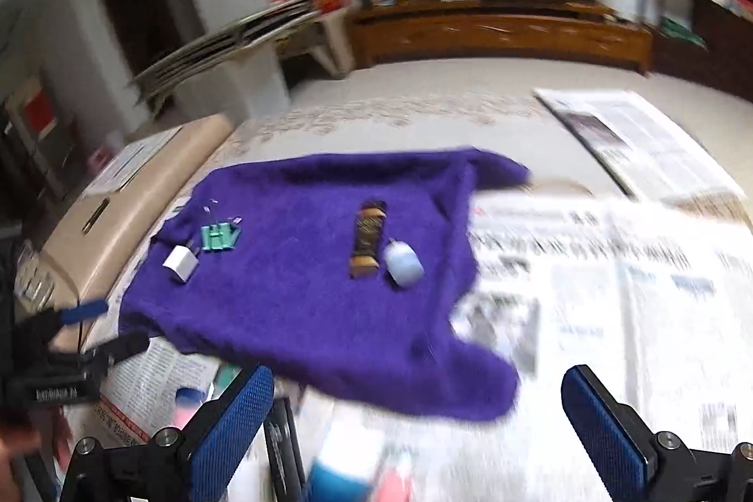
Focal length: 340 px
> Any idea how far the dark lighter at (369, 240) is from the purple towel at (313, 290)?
roughly 6.0 centimeters
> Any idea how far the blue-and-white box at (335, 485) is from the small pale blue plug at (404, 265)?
roughly 15.4 centimeters
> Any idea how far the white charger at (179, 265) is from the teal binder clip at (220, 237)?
roughly 5.5 centimeters
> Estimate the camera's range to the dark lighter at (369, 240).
roughly 27.2 centimeters
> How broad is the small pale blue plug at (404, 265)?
roughly 2.4 centimeters
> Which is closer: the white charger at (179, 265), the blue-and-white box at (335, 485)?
the blue-and-white box
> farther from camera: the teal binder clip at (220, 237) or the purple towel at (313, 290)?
the teal binder clip
